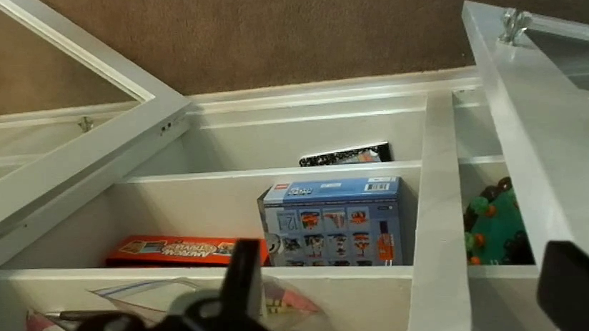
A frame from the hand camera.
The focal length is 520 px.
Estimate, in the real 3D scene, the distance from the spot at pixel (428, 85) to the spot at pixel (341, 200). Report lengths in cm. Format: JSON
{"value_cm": 42.9}
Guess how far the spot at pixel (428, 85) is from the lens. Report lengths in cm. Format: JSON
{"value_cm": 104.1}
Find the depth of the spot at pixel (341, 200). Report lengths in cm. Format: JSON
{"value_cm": 72.1}
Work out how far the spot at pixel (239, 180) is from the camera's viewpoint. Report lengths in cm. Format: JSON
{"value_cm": 81.7}
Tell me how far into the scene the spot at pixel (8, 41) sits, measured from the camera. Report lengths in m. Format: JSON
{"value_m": 1.303}
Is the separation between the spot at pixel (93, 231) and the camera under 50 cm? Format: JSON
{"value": false}
